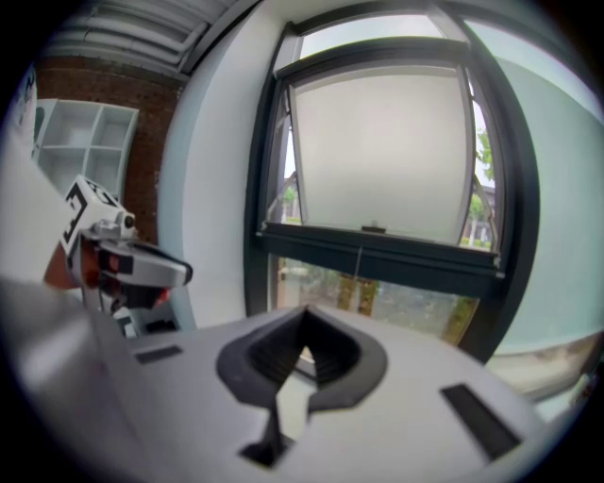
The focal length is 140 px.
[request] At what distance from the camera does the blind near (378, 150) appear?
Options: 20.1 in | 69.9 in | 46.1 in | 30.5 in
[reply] 20.1 in
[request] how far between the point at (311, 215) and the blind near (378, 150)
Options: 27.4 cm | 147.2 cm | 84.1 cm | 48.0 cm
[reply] 48.0 cm
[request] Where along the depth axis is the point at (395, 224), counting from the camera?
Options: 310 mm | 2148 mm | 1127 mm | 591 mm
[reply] 591 mm
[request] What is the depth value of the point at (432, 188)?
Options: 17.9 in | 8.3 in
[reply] 17.9 in
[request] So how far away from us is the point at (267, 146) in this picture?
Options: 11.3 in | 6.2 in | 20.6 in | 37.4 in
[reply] 20.6 in
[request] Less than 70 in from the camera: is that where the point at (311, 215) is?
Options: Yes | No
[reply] Yes
